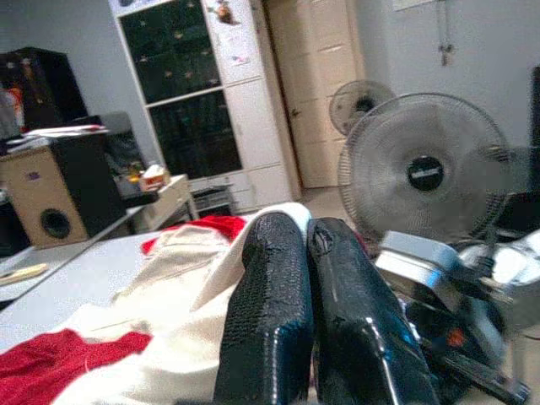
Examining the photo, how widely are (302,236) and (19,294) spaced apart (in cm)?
101.1

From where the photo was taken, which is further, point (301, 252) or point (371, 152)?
point (371, 152)

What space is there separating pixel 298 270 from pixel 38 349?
61.7 centimetres

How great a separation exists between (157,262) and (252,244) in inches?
25.20

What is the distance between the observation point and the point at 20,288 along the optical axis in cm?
87.1

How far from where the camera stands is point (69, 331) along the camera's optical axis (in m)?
0.52

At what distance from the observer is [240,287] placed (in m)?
0.07

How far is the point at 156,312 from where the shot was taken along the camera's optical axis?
56.1 cm

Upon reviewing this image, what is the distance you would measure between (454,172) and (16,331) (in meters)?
1.00

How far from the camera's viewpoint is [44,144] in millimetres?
1039

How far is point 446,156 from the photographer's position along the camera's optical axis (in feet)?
2.70

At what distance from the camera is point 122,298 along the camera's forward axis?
25.08 inches

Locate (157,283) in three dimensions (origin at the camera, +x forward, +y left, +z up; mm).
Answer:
(646, 218, -150)

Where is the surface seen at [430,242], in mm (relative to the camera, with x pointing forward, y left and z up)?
(206, -95, -23)

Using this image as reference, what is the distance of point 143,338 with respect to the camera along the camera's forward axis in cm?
45.2

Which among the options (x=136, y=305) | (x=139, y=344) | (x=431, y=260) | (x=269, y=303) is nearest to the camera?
(x=269, y=303)

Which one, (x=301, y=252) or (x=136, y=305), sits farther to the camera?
(x=136, y=305)

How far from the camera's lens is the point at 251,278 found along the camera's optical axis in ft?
0.22

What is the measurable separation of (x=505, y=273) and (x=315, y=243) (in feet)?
0.79

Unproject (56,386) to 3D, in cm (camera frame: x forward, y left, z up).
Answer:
(38.6, 24.3, -20.5)

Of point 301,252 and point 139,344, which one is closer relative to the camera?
point 301,252

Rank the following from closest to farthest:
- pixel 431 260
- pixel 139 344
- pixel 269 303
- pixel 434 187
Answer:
pixel 269 303 → pixel 431 260 → pixel 139 344 → pixel 434 187

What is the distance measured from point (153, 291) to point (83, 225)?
0.63 metres
